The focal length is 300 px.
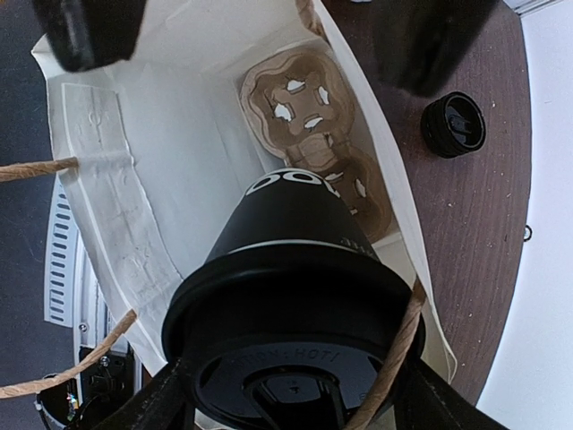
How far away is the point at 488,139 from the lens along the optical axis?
18.79 inches

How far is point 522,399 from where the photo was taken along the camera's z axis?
0.452 metres

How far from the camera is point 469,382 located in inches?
19.96

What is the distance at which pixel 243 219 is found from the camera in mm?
112

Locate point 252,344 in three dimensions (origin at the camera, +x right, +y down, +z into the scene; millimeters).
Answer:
(-9, 31, 66)

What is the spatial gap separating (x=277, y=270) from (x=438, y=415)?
0.190ft

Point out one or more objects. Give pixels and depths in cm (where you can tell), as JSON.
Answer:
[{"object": "glossy dome-lidded takeout coffee", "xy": [295, 261], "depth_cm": 7.5}, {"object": "creased white paper bag", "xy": [170, 170]}]

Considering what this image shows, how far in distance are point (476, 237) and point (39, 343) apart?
0.683m

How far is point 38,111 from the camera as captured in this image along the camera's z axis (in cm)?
25.1

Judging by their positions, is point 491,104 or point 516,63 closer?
point 491,104

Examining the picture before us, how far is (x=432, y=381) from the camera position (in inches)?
2.73

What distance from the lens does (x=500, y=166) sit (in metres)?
0.493

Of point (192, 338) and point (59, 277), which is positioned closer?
point (192, 338)

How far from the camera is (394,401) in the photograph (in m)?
0.084

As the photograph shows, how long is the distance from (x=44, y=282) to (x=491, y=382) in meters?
0.879

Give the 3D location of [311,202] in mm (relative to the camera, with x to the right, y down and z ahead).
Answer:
(8, -4, 121)

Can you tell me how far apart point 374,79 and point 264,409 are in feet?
1.361
